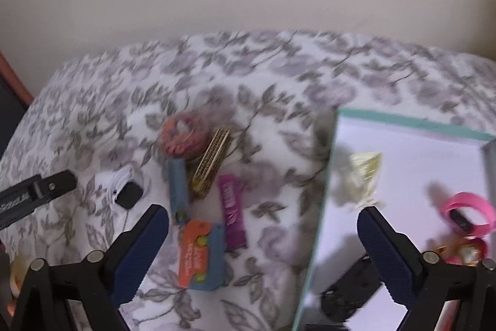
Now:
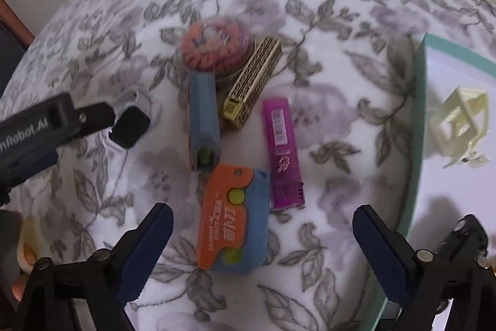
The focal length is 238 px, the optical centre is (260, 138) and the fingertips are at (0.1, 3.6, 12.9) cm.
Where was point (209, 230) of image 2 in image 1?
[185, 262]
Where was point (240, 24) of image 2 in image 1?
[201, 119]
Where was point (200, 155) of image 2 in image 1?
[177, 215]
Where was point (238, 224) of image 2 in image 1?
[203, 258]
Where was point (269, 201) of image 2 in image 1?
[223, 243]
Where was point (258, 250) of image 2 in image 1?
[218, 275]
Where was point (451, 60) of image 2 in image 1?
[367, 123]
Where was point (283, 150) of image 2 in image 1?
[231, 210]
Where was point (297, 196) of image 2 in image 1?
[242, 240]
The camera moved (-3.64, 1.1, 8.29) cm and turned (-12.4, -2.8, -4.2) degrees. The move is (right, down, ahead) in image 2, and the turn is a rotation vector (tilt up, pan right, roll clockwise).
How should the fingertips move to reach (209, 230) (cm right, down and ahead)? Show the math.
Same point in image 1: (185, 262)
Lens distortion: too large to triangulate
Depth ≈ 13.6 cm
Right of the camera ≈ -3.2 cm
Down from the camera ≈ 5.7 cm
Offset = (right, down, depth) - fingertips = (-3.2, 5.7, 13.6) - (0.1, 3.6, 12.9) = (-3.3, 2.1, 0.7) cm
Would the fingertips close on that exact spot? no
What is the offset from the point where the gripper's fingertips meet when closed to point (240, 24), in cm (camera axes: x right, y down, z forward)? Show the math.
Same point in image 1: (201, 119)
Lens distortion: too large to triangulate
Depth ≈ 19.3 cm
Right of the camera ≈ -1.8 cm
Down from the camera ≈ -10.0 cm
Offset = (right, down, depth) - fingertips = (-1.8, -10.0, 19.3) - (0.1, 3.6, 12.9) = (-1.9, -13.6, 6.4) cm
Would the fingertips close on that exact spot? no
